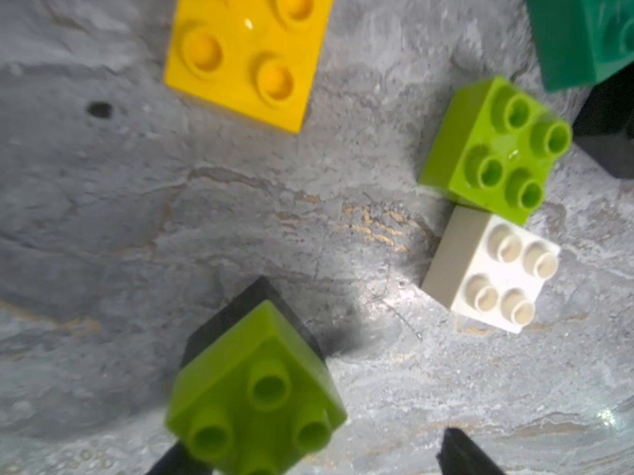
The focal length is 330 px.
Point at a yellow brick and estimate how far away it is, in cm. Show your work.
Position in the image: (247, 38)
Edge pixels: (173, 25), (317, 60)
Apparent size = √((317 - 173)² + (60 - 25)²) = 148 px
Real size ≈ 3.1 cm
Distance = focal length × real size / apparent size = 330 × 3.1 / 148 = 6.9 cm
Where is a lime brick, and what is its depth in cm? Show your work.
Position in the image: (501, 141)
Edge pixels: (442, 122), (548, 174)
Apparent size = √((548 - 442)² + (174 - 122)²) = 118 px
Real size ≈ 3.6 cm
Distance = focal length × real size / apparent size = 330 × 3.6 / 118 = 10.1 cm
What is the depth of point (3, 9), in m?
0.077
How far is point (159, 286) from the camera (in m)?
0.102
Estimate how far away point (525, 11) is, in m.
0.108
